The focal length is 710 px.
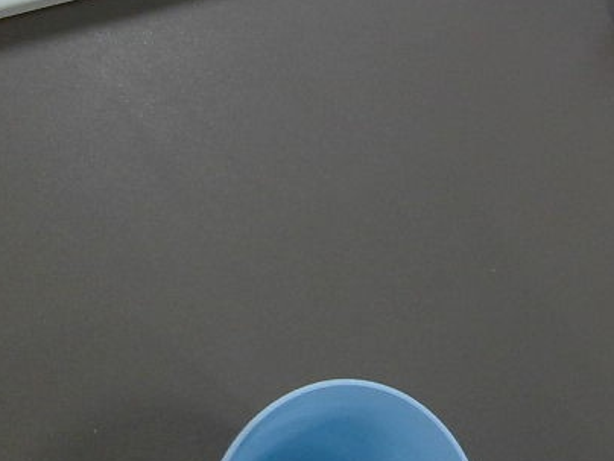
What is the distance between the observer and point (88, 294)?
0.918ft

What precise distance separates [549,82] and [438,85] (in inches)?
2.76

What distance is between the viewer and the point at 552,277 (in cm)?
33.0

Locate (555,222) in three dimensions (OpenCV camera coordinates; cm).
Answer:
(12.4, -0.3, 34.3)

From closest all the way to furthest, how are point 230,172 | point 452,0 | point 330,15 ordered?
point 230,172 → point 330,15 → point 452,0

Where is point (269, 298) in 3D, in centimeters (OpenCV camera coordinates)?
(-1.5, 2.8, 29.5)

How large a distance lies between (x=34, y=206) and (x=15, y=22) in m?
0.091

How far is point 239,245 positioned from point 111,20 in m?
0.125

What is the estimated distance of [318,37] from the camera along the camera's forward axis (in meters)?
0.356

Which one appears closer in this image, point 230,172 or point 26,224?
point 26,224

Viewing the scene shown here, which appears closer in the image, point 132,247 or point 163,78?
point 132,247

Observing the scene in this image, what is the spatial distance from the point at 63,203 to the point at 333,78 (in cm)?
13.9

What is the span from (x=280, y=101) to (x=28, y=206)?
11.8 centimetres

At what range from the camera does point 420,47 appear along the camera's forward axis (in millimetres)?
370

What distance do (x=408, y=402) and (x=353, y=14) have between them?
9.09 inches

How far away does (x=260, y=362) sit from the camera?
11.17 inches

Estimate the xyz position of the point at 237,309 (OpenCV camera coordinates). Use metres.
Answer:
(-0.027, 0.031, 0.290)

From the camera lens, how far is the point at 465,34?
0.382 metres

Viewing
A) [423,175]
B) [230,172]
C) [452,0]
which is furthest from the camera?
[452,0]

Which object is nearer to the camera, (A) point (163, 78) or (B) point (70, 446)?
(B) point (70, 446)

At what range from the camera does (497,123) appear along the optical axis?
36.1 cm

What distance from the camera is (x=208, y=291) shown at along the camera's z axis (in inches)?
11.45

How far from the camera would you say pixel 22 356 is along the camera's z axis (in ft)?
0.873
